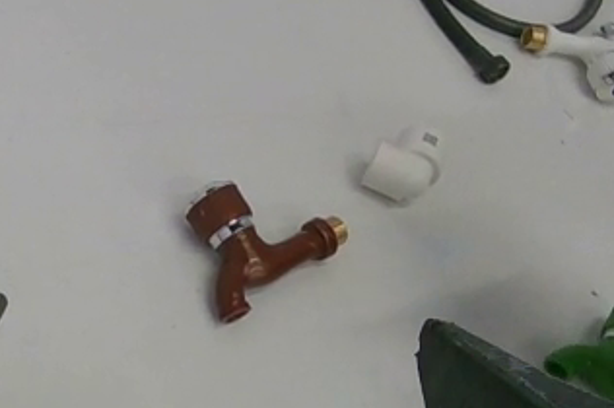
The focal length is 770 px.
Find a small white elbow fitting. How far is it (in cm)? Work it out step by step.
Position in the image: (403, 166)
Endpoints: (386, 200), (422, 129)
Size in pixels = √((422 - 386)² + (200 - 129)²) = 80 px
True size ≈ 5.7 cm
Depth = focal length · true size / size in pixels = 770 · 5.7 / 80 = 54.9 cm
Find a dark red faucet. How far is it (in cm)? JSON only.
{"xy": [253, 247], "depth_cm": 46.7}
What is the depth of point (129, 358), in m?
0.433
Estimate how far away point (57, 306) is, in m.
0.442
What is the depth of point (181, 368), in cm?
43.7
